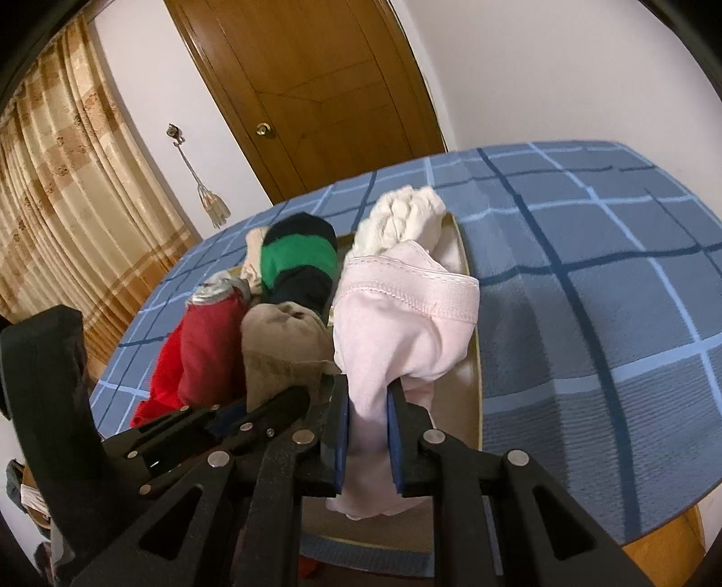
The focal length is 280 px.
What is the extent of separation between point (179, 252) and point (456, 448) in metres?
1.387

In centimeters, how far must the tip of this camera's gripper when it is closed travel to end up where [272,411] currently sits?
4.6

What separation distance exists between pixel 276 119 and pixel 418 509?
132.6 cm

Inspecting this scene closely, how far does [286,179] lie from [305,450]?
4.282ft

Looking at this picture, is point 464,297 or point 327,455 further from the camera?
point 464,297

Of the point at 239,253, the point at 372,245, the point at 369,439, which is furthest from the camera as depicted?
the point at 239,253

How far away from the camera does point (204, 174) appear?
3.385ft

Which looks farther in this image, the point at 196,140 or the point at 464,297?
the point at 196,140

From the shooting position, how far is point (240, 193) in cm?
114.9

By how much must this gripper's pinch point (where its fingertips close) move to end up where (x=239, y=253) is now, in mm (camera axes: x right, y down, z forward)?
(-183, -121, 244)

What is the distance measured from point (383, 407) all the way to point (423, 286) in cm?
5.3

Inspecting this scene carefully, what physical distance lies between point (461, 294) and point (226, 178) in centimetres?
133.5

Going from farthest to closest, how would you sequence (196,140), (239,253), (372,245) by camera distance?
(196,140), (239,253), (372,245)

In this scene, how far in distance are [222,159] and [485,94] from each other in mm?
1122

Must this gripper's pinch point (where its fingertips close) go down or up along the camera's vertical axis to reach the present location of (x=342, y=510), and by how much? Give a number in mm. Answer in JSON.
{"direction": "down", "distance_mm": 46}

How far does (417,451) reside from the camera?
7.2 centimetres

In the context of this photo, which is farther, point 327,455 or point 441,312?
point 441,312

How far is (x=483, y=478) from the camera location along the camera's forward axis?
60 millimetres

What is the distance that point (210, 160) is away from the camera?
39.42 inches

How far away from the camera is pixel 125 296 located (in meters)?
1.126

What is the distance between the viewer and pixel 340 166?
3.801ft

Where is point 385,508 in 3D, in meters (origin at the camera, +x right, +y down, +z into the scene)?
(0.009, 0.083, 0.097)

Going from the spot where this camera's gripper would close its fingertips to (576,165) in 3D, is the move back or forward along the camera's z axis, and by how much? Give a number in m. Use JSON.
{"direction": "forward", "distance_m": 0.109}

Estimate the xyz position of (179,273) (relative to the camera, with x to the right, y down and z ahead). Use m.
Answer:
(-0.373, -0.077, 0.471)

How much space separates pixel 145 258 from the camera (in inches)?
41.22

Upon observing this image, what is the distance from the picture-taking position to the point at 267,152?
3.439 feet

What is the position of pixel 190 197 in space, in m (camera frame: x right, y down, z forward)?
(-0.832, -0.543, 1.068)
